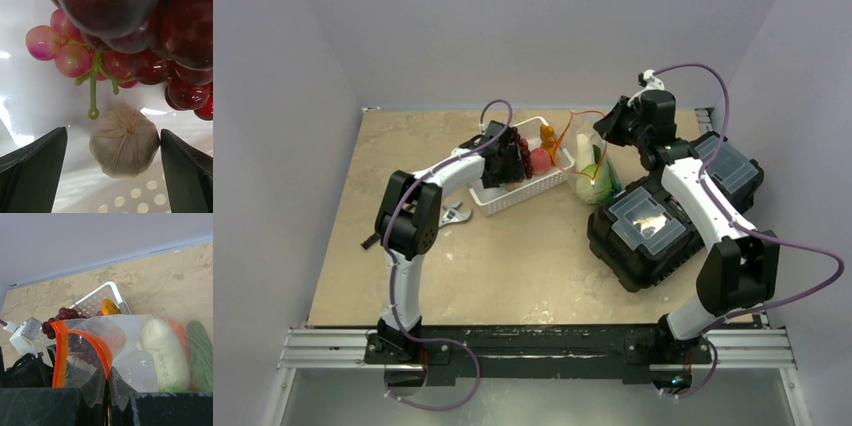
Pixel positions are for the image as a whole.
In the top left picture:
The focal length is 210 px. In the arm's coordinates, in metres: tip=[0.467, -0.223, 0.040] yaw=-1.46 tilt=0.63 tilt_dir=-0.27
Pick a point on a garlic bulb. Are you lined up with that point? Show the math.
Garlic bulb: at (124, 145)
Going straight down, the gripper lands at: (113, 132)
Offset right in the image: about 0.003 m
Offset up in the image: about 0.000 m
Image right, in the arm's axes = (cos(yaw), sin(yaw)) = (cos(-1.46), sin(-1.46)) = (0.111, -0.994)
Image up, in the arm's axes = (-sin(yaw), cos(yaw)) = (0.994, 0.111)
Move = offset right * image right + offset up * image up = 0.003 * (0.111, -0.994) + 0.000 * (0.994, 0.111) = (0.000, -0.003) m
Target = tip + move = (0.467, -0.223) + (0.000, -0.003) = (0.467, -0.226) m
Length of the move = sqrt(0.000^2 + (-0.003)^2) = 0.003 m
Lined up (within 0.02 m)? 0.003 < 0.02, so yes
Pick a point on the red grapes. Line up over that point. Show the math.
Red grapes: at (187, 38)
Going straight down, the gripper lands at: (113, 132)
Offset right in the image: about 0.000 m
Offset up in the image: about 0.063 m
Image right, in the arm's axes = (cos(yaw), sin(yaw)) = (cos(-1.46), sin(-1.46)) = (0.111, -0.994)
Image up, in the arm's axes = (-sin(yaw), cos(yaw)) = (0.994, 0.111)
Move = offset right * image right + offset up * image up = 0.000 * (0.111, -0.994) + 0.063 * (0.994, 0.111) = (0.063, 0.007) m
Target = tip + move = (0.467, -0.223) + (0.063, 0.007) = (0.530, -0.216) m
Length of the move = sqrt(0.063^2 + 0.007^2) = 0.063 m
Lined up before moving (within 0.02 m)? 0.063 >= 0.02, so no
